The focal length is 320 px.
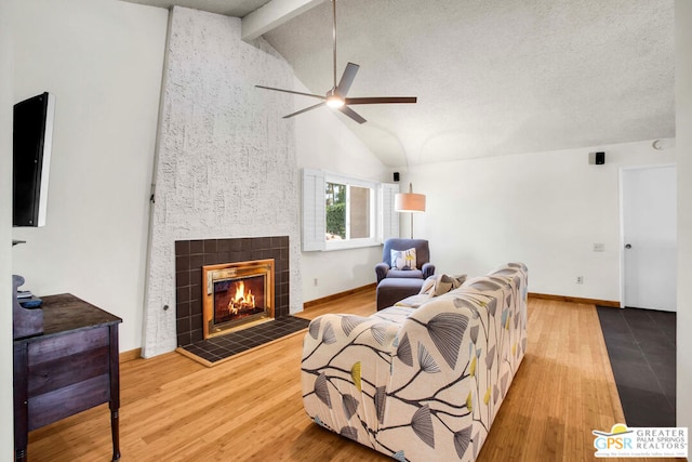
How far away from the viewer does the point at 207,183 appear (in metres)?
3.34

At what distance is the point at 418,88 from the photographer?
4.17 metres

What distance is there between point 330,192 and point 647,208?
15.0 feet

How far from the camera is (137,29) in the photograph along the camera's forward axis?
9.42ft

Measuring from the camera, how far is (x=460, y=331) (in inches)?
55.4

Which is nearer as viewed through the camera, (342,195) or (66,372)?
(66,372)

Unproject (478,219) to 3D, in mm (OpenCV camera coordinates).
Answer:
(2303, -207, 5543)

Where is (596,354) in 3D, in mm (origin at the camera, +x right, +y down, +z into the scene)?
(2383, 1174, 3035)

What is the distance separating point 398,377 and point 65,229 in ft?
8.99

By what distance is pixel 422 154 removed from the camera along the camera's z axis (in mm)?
5809

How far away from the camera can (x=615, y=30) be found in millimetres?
2988

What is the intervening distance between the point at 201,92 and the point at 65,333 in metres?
2.59

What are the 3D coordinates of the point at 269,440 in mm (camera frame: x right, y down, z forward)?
(-441, 1215, 1846)

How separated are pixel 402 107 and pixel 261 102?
201 cm

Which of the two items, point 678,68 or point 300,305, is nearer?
point 678,68

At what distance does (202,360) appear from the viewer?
9.41 ft

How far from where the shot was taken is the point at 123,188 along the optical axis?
2.83 m

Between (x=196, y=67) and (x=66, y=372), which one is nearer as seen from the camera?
(x=66, y=372)

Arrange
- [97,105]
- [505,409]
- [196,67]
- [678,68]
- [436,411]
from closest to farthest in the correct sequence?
[436,411]
[678,68]
[505,409]
[97,105]
[196,67]

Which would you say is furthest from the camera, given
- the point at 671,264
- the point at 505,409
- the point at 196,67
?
the point at 671,264

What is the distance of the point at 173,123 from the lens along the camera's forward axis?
3.05 meters

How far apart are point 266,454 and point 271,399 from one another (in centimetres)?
55

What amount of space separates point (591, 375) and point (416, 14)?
3.65 metres
